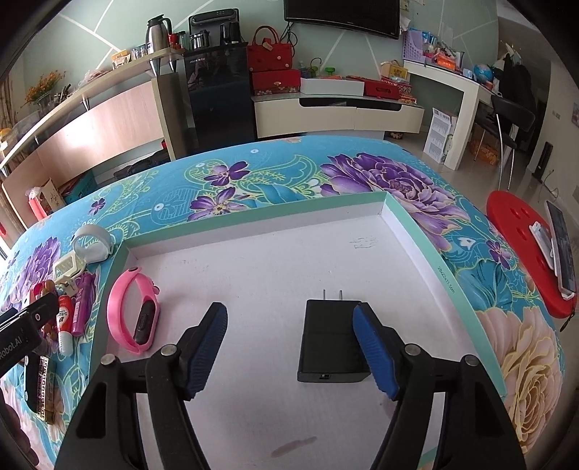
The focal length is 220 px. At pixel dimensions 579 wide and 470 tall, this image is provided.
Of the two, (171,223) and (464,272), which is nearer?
(464,272)

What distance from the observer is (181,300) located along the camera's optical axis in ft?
0.567

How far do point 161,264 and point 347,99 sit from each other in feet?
4.683

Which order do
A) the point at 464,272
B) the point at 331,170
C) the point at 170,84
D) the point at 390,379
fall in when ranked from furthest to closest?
the point at 170,84, the point at 331,170, the point at 464,272, the point at 390,379

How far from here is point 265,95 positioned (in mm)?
1102

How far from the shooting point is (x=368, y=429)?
101 millimetres

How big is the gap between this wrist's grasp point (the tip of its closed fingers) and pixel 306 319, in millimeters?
13

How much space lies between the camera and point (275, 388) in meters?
0.126

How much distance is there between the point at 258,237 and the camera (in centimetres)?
21.8

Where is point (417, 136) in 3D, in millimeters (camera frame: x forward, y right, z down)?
(1598, 1185, -1029)

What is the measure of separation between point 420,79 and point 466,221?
6.596 ft

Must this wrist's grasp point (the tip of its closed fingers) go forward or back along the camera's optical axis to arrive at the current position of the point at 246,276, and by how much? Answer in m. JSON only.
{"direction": "forward", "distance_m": 0.059}

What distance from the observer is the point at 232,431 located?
0.105 meters

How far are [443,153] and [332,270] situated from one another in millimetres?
1671

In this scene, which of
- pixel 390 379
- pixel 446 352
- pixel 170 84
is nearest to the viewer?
pixel 390 379

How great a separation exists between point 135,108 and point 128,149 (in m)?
0.285

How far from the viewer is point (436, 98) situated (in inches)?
55.16

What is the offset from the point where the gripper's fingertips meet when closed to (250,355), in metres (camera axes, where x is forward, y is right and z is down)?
(0.013, -0.028, 0.039)

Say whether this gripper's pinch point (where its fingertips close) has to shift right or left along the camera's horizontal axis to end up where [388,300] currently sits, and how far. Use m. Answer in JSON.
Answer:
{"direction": "right", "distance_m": 0.081}

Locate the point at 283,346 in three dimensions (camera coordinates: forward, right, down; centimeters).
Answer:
(14.7, -0.4, 6.9)

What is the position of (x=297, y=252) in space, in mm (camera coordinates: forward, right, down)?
(204, 8, 3)

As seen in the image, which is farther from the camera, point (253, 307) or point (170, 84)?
point (170, 84)

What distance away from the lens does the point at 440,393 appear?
10.9cm

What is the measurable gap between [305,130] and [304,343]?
1.354 metres

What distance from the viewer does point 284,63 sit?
1.018 metres

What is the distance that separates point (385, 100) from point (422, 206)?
1452 millimetres

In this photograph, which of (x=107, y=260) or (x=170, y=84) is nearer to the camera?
(x=107, y=260)
